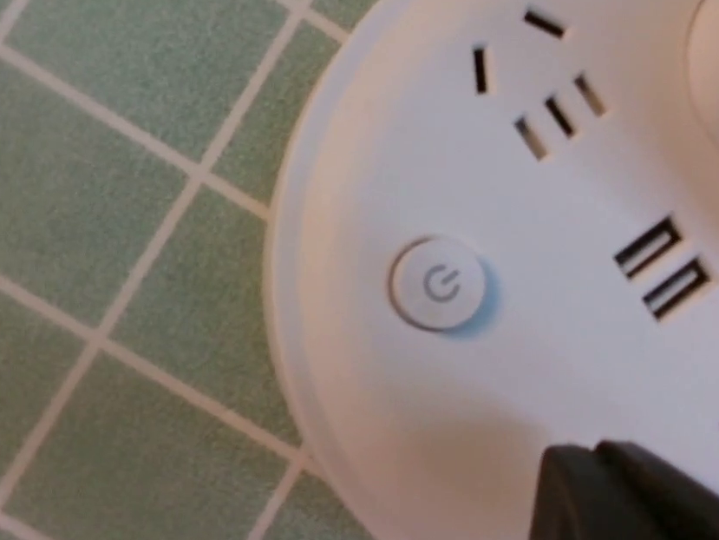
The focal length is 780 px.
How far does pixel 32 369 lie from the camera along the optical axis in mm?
149

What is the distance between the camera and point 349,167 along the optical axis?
13.2 cm

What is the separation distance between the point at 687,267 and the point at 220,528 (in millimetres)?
99

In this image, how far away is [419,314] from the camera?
0.130 m

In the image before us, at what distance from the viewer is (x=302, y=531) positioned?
15.8 cm

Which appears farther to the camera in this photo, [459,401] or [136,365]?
[136,365]

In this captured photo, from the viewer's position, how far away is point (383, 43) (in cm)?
13.5

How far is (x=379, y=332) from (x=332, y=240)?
0.056 ft

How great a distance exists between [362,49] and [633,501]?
0.268 feet

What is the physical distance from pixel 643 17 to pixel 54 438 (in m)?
0.133

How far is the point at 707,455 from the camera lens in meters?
0.140

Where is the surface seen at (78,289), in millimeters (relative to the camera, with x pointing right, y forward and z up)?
(-55, 151, -4)

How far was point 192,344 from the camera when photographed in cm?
15.5

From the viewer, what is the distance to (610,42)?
0.141 metres

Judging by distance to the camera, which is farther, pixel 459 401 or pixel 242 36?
pixel 242 36

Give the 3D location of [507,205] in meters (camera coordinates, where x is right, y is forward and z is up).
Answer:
(0.025, 0.135, 0.011)

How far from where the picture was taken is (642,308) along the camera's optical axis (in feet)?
0.457

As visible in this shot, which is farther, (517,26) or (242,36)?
(242,36)

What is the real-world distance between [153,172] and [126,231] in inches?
0.51

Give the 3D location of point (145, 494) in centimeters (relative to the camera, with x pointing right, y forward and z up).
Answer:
(-4.2, 15.2, -4.5)
